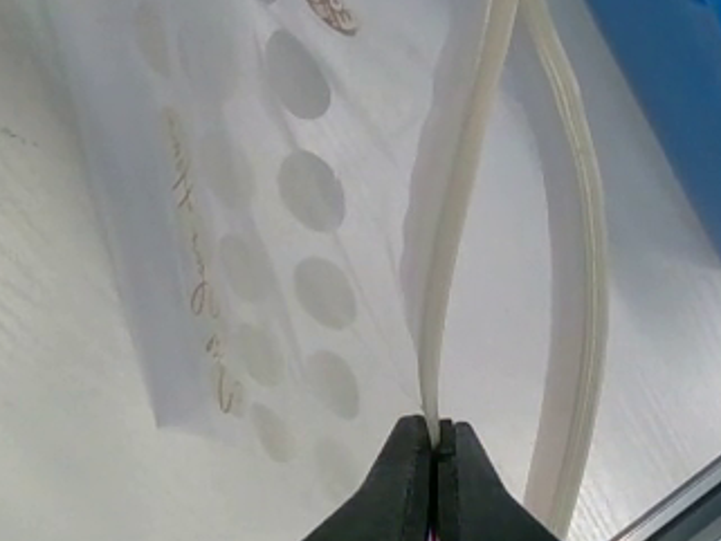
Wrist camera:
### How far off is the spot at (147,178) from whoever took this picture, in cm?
25.1 cm

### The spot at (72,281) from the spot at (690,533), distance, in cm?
28.1 cm

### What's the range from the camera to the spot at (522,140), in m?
0.280 m

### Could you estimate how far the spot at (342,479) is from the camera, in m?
0.291 m

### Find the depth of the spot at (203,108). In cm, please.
24.3 cm

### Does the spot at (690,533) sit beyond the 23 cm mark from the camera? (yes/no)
Yes

